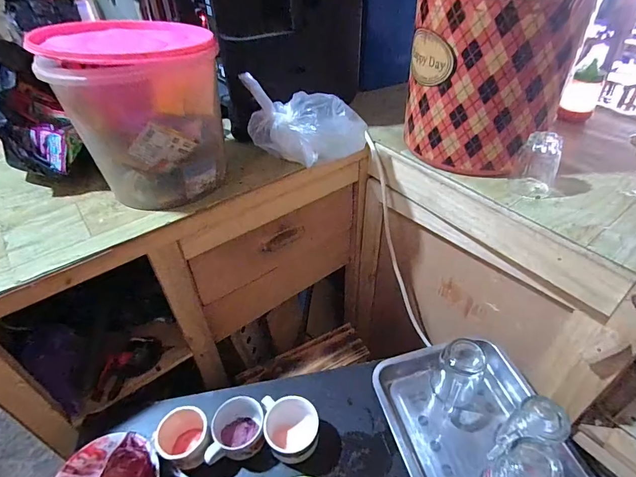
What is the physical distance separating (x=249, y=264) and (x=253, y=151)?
0.818 ft

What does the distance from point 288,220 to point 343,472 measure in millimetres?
478

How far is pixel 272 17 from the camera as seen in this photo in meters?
0.689

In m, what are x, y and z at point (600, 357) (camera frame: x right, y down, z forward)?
(0.431, 0.181, 0.565)

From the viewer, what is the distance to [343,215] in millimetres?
930

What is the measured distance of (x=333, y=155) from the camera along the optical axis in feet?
2.292

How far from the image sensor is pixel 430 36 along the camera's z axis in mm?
614

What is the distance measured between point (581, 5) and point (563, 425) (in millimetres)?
590

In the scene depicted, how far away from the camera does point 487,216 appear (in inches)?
25.76

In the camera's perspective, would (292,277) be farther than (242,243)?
Yes

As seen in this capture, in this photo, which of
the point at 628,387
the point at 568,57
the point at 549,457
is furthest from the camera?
the point at 628,387

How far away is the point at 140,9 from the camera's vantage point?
1080 mm

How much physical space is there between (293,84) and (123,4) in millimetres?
863

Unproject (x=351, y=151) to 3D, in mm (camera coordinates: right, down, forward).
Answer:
(64, -163, 706)

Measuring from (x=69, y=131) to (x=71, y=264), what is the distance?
0.799ft

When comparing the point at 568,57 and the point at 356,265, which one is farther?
the point at 356,265

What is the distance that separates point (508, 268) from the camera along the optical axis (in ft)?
2.260

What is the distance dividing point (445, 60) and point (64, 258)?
669mm

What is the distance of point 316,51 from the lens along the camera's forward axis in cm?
77.0

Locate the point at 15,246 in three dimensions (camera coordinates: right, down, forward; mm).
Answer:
(-474, 13, 596)

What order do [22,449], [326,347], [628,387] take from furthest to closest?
[22,449] → [326,347] → [628,387]

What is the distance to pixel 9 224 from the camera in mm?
641

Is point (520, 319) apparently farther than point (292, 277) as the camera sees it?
No
